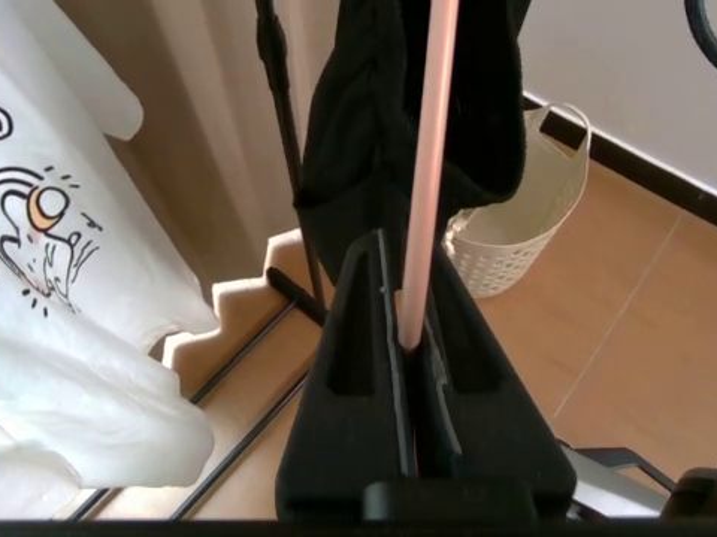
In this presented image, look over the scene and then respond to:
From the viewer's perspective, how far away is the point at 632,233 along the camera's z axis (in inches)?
55.34

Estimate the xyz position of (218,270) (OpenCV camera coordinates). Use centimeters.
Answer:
(-33.0, 0.4, 114.6)

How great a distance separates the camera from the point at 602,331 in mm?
1262

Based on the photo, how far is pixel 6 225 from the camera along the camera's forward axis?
1.502 feet

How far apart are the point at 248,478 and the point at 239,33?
0.895m

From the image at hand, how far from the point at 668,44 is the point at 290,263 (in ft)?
3.529

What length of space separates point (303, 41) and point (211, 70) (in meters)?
0.198

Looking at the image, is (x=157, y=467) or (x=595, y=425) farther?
(x=595, y=425)

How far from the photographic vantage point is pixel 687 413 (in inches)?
45.46

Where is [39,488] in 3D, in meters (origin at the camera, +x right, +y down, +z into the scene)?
(-0.256, 0.177, 0.386)

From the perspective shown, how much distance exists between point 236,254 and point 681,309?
1.166 metres

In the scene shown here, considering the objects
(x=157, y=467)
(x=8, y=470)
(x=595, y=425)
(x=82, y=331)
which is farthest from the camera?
(x=595, y=425)

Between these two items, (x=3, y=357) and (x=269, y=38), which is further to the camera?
(x=269, y=38)

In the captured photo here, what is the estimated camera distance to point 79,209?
55.8 centimetres

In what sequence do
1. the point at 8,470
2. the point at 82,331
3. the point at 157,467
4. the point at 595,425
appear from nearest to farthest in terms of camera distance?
the point at 8,470 → the point at 82,331 → the point at 157,467 → the point at 595,425

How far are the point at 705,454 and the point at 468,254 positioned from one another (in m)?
0.727

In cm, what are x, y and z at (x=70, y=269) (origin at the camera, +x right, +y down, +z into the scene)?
(-35.5, 0.1, 59.5)

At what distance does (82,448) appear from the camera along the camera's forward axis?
0.491 meters

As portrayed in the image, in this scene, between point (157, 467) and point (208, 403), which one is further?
point (208, 403)

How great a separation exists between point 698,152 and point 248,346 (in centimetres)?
128.2

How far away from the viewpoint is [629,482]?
0.841 m

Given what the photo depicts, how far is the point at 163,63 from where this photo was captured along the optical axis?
2.234ft

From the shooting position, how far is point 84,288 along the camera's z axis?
620 millimetres
